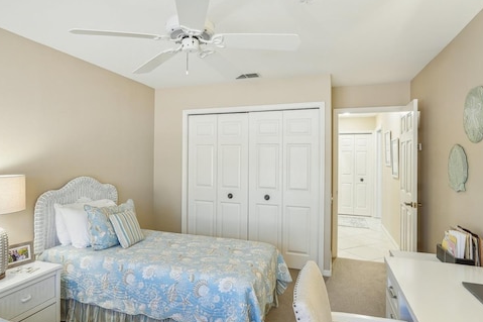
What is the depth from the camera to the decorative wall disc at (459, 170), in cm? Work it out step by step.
Opposite edges: (458, 143), (458, 192)
True size parallel to the image plane ≈ 39.2 cm
Size in the image = 192 - 143 = 49 px
Focal length ≈ 280 px
Distance = focal length × true size / size in the image = 280 × 39.2 / 49 = 224.0 cm
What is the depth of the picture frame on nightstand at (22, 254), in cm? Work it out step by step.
Opposite edges: (19, 243), (19, 265)
True size parallel to the image plane ≈ 17.5 cm
Size in the image = 265 - 243 = 22 px
Distance = focal length × true size / size in the image = 280 × 17.5 / 22 = 222.7 cm
